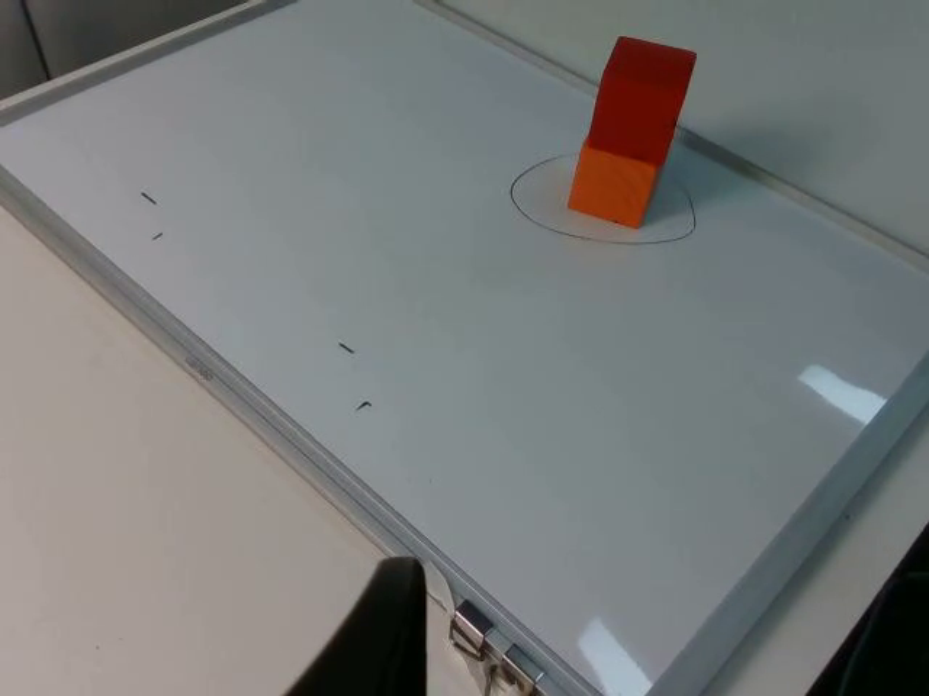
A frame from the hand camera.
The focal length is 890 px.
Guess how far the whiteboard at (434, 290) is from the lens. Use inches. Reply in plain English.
The distance from the camera to the whiteboard at (434, 290) is 21.2 inches.
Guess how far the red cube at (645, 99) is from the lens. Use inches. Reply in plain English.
The distance from the camera to the red cube at (645, 99) is 20.6 inches.
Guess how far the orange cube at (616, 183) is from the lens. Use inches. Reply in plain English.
The distance from the camera to the orange cube at (616, 183) is 22.2 inches.
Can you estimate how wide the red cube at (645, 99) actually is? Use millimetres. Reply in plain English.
A grasp on the red cube at (645, 99) requires a jaw opening of about 48 millimetres.
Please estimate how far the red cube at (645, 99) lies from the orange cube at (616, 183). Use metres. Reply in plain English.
The segment joining the red cube at (645, 99) and the orange cube at (616, 183) has a length of 0.059 metres.
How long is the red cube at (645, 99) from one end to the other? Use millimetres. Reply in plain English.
Measured end to end, the red cube at (645, 99) is approximately 68 millimetres.
